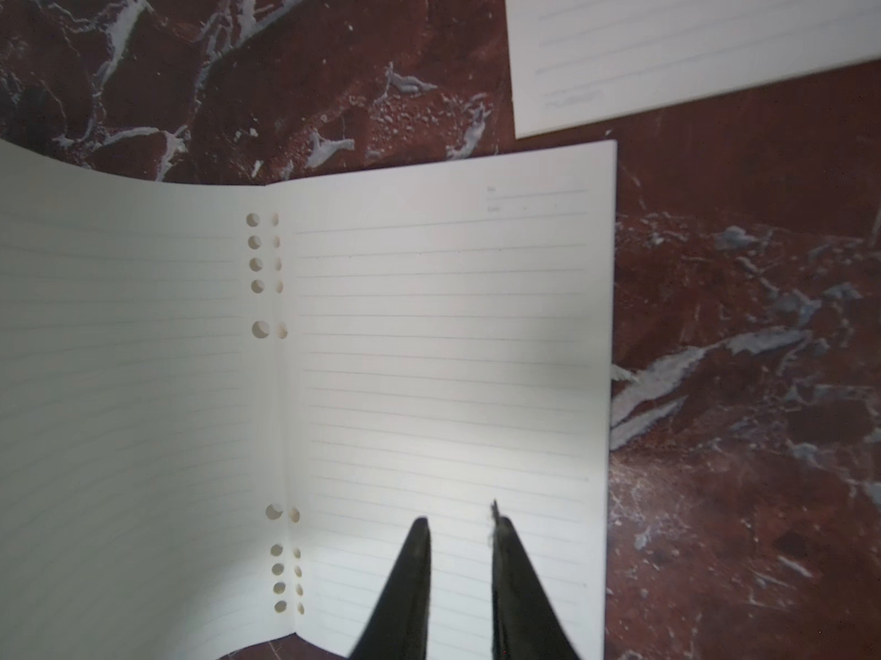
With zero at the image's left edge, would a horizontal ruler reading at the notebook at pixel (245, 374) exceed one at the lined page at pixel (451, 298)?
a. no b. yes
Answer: a.
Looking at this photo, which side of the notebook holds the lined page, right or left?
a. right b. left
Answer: a.
